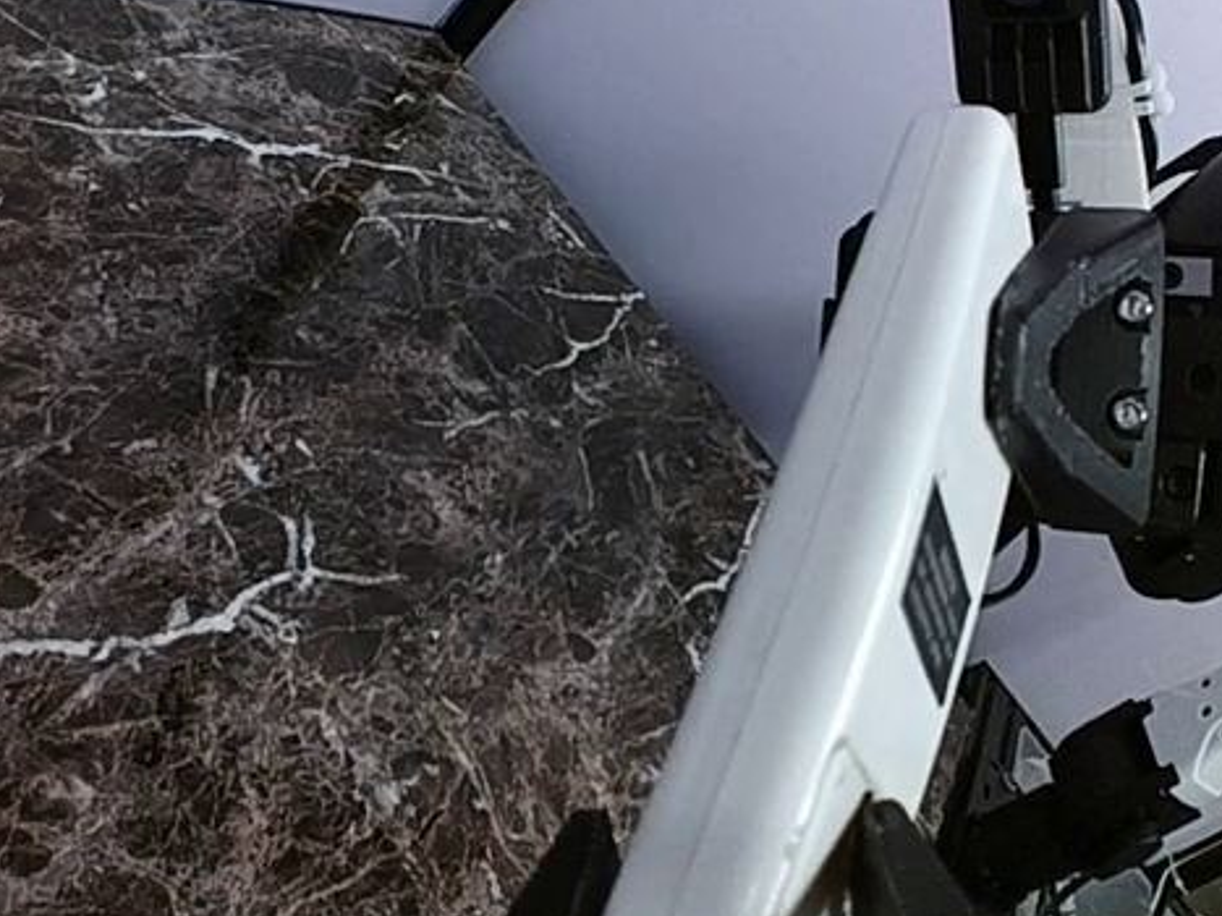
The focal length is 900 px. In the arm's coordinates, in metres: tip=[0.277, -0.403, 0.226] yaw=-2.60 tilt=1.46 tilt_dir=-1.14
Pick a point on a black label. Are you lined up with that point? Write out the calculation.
Black label: pixel (938, 600)
Spot straight below the gripper: (737, 843)
Gap right in the image ≈ 0.009 m
Gap up in the image ≈ 0.025 m
Image right, in the arm's axes = (cos(yaw), sin(yaw)) = (cos(-2.60), sin(-2.60)) = (-0.857, -0.516)
Image up, in the arm's axes = (-sin(yaw), cos(yaw)) = (0.516, -0.857)
Move = gap right * image right + gap up * image up = 0.009 * (-0.857, -0.516) + 0.025 * (0.516, -0.857) = (0.005, -0.026) m
New position = tip + move = (0.277, -0.403) + (0.005, -0.026) = (0.282, -0.429) m
Length of the move = sqrt(0.005^2 + (-0.026)^2) = 0.026 m
Lined up (within 0.02 m)? 0.026 >= 0.02, so no
